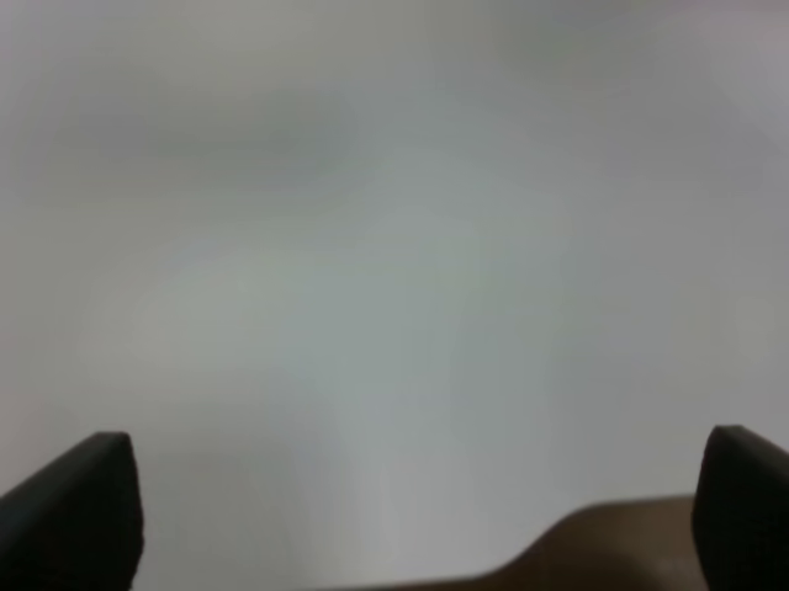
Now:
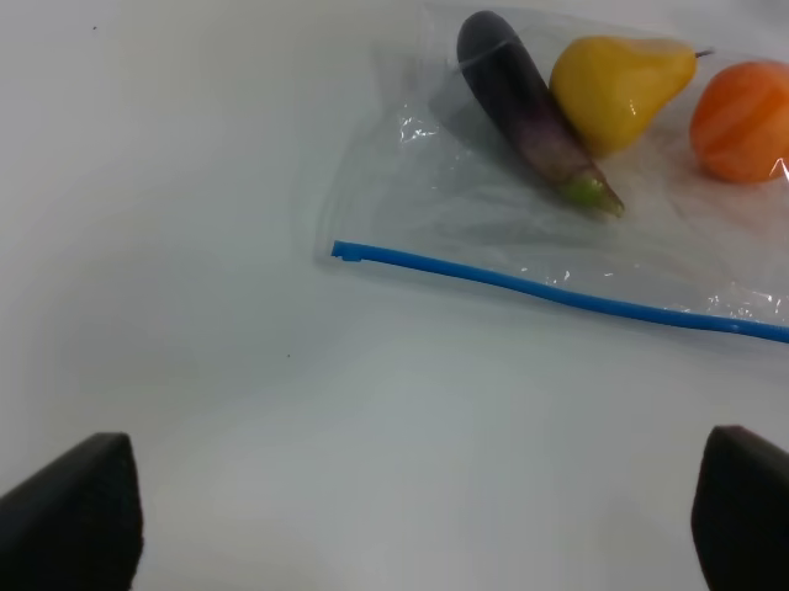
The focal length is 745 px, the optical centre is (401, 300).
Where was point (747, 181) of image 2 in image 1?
out of view
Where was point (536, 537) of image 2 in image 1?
[542, 396]
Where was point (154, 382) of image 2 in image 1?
[115, 211]
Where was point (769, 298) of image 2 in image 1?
out of view
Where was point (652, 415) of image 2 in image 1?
[681, 263]
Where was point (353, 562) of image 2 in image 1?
[344, 418]
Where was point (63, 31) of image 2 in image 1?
out of view
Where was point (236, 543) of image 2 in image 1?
[217, 396]
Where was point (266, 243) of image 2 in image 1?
[239, 38]
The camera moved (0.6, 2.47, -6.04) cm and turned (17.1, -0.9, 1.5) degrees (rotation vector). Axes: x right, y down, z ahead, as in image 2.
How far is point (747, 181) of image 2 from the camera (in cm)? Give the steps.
In image 1: out of view, so can't triangulate
Depth ≈ 54.1 cm
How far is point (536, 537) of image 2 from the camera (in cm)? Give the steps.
In image 1: (542, 396)
Lens distortion: small
With the camera's turn undone = (542, 396) rotated by (-17.1, 0.9, -1.5) degrees = (573, 635)
Disparity in y = 635 - 537 = 98 px
Pixels from centre = 635 - 300 = 335 px
Depth = (focal length × move down - pixels from centre × move ahead) / disparity = (745 × 2.47 - 335 × (-6.04)) / 98 = (1840.15 - (-2023.4)) / 98 = 3863.55 / 98 = 39.4 cm
